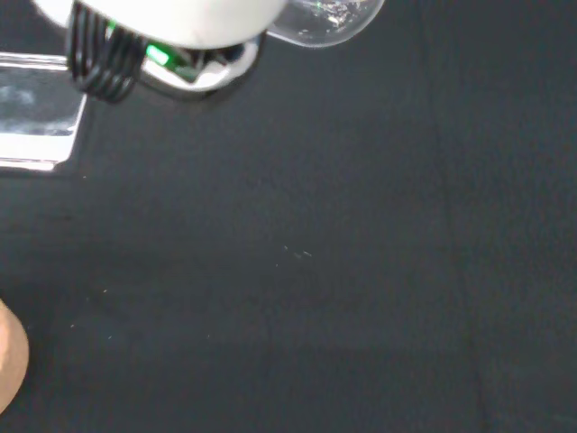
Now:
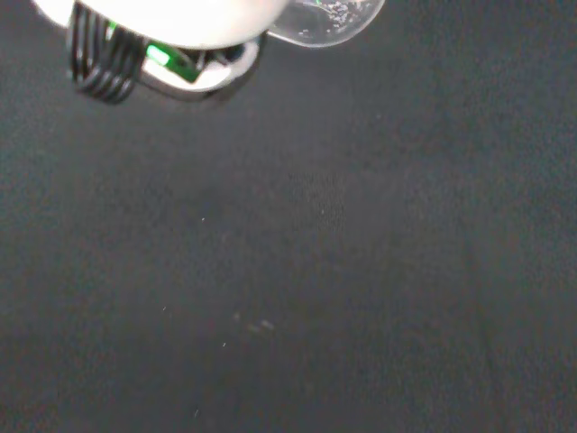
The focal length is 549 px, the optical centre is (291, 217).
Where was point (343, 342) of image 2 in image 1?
[362, 266]
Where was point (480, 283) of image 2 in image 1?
[460, 233]
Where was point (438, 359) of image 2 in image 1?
[429, 280]
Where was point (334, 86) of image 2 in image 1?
[355, 92]
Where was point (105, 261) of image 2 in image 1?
[189, 204]
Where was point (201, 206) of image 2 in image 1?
[258, 170]
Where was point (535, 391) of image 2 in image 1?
[496, 304]
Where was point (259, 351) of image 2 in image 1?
[302, 269]
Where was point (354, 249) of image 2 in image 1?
[370, 206]
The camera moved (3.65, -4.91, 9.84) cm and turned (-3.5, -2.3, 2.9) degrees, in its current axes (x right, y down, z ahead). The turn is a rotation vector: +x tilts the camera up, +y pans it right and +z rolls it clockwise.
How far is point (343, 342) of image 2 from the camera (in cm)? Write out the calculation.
In image 1: (362, 266)
Lens distortion: small
Corrected for the turn = (362, 266) rotated by (3.5, 2.3, -2.9) degrees = (386, 228)
Parallax in y = 228 - 342 = -114 px
Pixels from centre = 228 - 217 = 11 px
Depth = (focal length * move down - pixels from centre * move ahead) / parallax = (549 * (-4.91) - 11 * 9.84) / (-114) = (-2695.59 - 108.24) / (-114) = -2803.83 / (-114) = 24.6 cm
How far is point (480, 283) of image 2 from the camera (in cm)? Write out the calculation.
In image 1: (460, 233)
Lens distortion: small
Corrected for the turn = (460, 233) rotated by (3.5, 2.3, -2.9) degrees = (484, 190)
Parallax in y = 190 - 283 = -93 px
Pixels from centre = 190 - 217 = -27 px
Depth = (focal length * move down - pixels from centre * move ahead) / parallax = (549 * (-4.91) - (-27) * 9.84) / (-93) = (-2695.59 - (-265.68)) / (-93) = -2429.91 / (-93) = 26.1 cm
